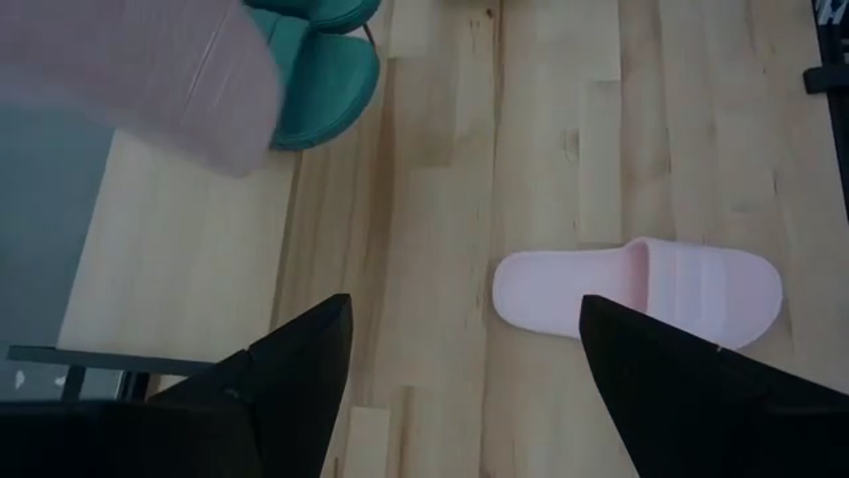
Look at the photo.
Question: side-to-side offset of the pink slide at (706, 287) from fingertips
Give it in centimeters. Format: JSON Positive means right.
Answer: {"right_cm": 22.7}

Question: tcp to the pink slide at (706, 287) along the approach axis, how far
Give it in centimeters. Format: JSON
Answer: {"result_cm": 23.4}

